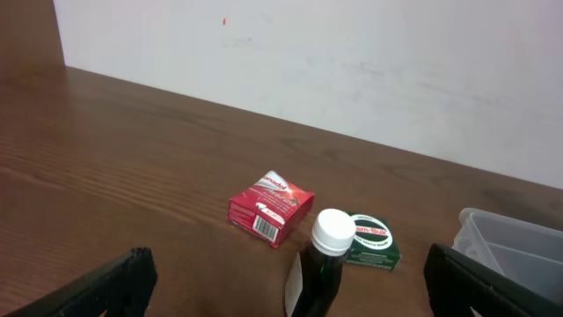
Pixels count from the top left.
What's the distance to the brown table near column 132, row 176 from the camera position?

Its depth is about 37 centimetres.

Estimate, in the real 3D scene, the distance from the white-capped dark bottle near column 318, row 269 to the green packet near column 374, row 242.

It's about 14 centimetres.

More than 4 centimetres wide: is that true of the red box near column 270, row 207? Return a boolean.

True

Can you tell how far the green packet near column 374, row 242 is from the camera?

Around 32 centimetres.

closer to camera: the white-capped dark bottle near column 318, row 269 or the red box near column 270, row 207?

The white-capped dark bottle, I think.

